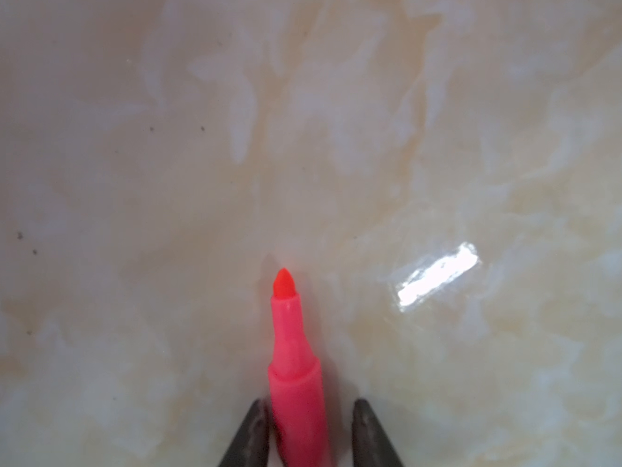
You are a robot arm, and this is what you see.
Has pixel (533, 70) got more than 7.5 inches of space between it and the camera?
no
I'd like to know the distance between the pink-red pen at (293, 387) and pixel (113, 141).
Around 3.0 inches, point to point.
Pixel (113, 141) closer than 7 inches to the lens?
yes
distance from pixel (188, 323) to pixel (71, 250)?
1.5 inches or so.
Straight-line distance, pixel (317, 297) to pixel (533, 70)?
Around 3.0 inches.
